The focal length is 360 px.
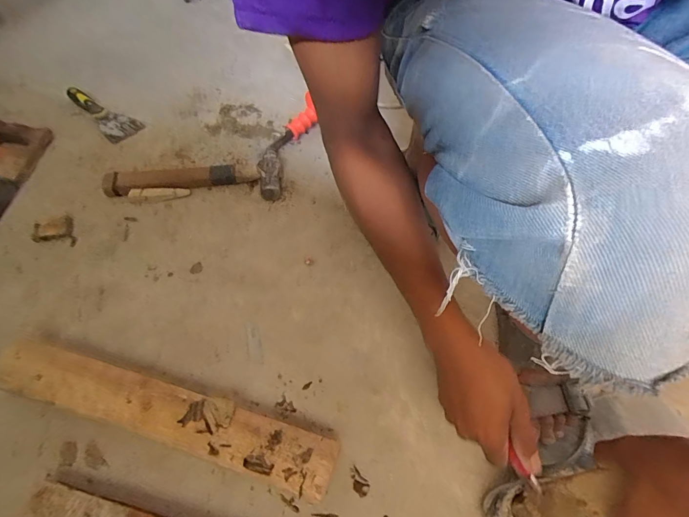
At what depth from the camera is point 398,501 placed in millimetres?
397

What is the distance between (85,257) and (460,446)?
60.2 centimetres

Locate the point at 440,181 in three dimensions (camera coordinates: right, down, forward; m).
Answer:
(0.054, -0.042, 0.200)

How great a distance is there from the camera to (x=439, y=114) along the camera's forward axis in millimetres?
224

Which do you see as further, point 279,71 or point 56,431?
point 279,71

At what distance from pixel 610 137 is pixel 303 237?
0.493m

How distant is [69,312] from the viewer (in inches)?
20.13

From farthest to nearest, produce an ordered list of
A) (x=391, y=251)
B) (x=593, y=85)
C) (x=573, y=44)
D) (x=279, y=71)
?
1. (x=279, y=71)
2. (x=391, y=251)
3. (x=573, y=44)
4. (x=593, y=85)

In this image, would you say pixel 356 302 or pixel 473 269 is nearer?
pixel 473 269

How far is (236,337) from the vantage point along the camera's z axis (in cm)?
50.2

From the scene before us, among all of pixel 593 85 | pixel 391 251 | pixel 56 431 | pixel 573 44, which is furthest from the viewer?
pixel 56 431

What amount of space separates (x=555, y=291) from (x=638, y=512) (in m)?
0.211

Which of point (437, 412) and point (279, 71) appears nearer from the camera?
point (437, 412)

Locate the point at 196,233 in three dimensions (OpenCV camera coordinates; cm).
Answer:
(-24.2, -4.1, 60.6)

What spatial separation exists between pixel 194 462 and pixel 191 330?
0.166m

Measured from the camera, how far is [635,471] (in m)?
0.243

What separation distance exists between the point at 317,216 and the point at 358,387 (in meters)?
0.297

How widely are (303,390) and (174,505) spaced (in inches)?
7.00

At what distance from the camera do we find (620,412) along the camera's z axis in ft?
1.438

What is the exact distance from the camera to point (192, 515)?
0.392m

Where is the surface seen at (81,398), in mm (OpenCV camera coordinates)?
(-296, 158, 416)

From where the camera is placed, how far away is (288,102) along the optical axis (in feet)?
2.647

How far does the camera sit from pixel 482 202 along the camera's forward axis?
0.166 meters
